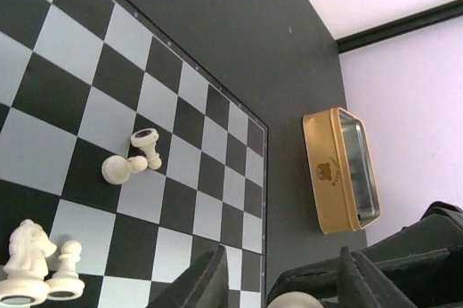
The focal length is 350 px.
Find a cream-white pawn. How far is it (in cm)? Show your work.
Location: (65, 285)
Edges: (63, 245), (66, 300)
Size in the image = sqrt((66 - 63)^2 + (300 - 245)^2) = 55 px
True size ≈ 2.4 cm
Depth = focal length * true size / size in the image = 350 * 2.4 / 55 = 15.3 cm
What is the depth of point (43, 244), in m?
0.145
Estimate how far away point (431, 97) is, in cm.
79.7
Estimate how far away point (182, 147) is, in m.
0.247
